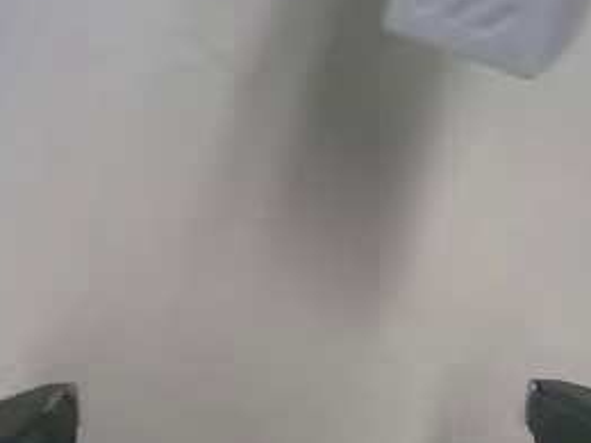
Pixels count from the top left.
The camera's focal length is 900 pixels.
need distance the spot at pixel (210, 166) to the spot at pixel (333, 132)
[inches] Number only.
=> 0.9
In the actual world, the spot at pixel (255, 219) is how far from the spot at pixel (203, 301)? [inches] Number only.
=> 0.7
Which one is closer up, the spot at pixel (203, 301) or the spot at pixel (232, 135)?
=> spot at pixel (203, 301)
How far does the camera sit from the spot at pixel (210, 166)? [inches] Number only.
=> 6.1
Taking depth into account, what's the distance between the spot at pixel (387, 289) and the spot at pixel (232, 135)? [inches] Number only.
=> 1.6
